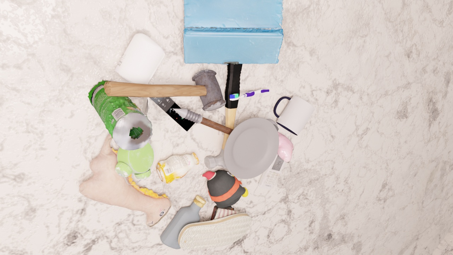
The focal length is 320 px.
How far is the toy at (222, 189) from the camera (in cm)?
94.0
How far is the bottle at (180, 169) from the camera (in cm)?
85.6
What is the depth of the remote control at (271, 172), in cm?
107.1
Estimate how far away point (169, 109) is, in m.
0.81
